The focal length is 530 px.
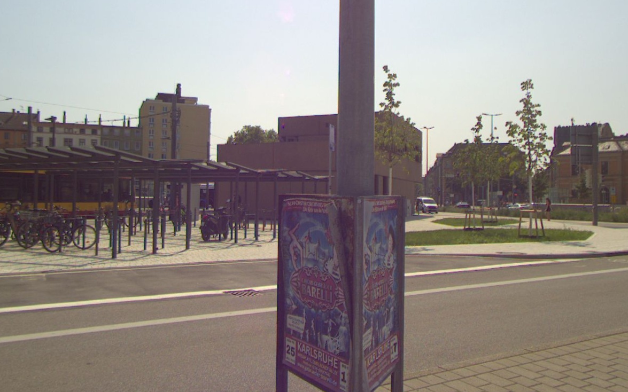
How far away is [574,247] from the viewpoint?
14266 mm

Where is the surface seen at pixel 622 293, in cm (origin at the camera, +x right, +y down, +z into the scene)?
(447, 136, 805)

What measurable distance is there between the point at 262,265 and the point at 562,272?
5803mm

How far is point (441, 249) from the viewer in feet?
45.4

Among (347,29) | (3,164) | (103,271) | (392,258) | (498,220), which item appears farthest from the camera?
(498,220)

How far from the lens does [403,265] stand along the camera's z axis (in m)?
11.1

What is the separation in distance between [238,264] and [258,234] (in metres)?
9.06

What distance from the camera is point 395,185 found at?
41351 millimetres

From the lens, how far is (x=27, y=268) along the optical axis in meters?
9.52

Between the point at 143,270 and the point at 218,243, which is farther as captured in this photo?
the point at 218,243

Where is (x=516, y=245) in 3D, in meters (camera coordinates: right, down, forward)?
(5.65, 1.32, 15.32)

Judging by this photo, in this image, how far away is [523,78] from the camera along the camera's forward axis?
834 inches

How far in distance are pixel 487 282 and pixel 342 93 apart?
23.8ft

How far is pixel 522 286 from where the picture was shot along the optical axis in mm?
8766

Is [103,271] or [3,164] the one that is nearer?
[103,271]

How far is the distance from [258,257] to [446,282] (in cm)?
460

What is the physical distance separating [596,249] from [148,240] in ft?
42.1

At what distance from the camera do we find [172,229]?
68.6 feet

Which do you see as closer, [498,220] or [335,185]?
[335,185]

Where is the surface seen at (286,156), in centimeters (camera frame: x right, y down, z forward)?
(-167, -229, 3174)

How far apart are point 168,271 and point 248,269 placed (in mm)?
1590

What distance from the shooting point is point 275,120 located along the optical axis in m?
42.0

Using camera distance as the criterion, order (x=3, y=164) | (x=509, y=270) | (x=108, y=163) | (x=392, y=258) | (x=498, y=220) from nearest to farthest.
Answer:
(x=509, y=270), (x=392, y=258), (x=108, y=163), (x=3, y=164), (x=498, y=220)
